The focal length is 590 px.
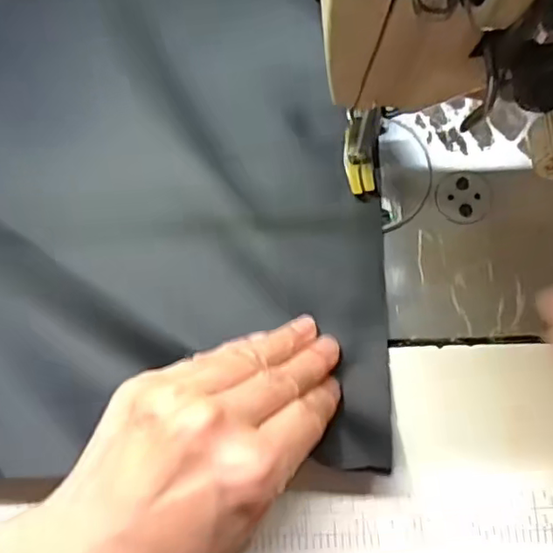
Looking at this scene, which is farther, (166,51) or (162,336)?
(166,51)

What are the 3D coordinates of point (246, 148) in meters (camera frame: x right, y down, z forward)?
(-0.015, -0.060, 0.310)

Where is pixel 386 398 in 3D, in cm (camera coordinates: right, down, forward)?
(5.0, 5.8, 26.4)

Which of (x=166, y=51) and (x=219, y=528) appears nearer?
(x=219, y=528)

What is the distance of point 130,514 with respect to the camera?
193 mm

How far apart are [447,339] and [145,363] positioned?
0.14 m

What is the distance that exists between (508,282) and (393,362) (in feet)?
0.23

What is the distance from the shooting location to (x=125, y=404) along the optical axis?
0.710 feet

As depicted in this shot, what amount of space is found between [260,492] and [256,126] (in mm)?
190

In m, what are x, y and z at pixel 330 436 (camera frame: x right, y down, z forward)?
(0.023, 0.071, 0.251)

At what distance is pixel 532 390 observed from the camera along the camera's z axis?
268 millimetres

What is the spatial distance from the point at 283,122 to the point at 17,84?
13.6cm

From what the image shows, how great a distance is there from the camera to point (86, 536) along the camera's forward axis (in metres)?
0.20

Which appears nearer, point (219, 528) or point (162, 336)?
point (219, 528)

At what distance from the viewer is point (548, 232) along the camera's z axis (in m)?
0.29

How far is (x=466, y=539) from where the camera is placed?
0.812 ft

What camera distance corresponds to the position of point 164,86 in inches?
12.41

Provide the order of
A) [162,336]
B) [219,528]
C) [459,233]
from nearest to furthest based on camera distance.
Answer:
1. [219,528]
2. [162,336]
3. [459,233]

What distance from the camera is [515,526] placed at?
0.818 ft

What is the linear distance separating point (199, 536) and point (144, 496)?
0.02 metres

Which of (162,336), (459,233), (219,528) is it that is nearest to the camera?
(219,528)

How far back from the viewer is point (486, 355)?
0.900 feet

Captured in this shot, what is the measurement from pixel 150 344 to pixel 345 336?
0.295ft
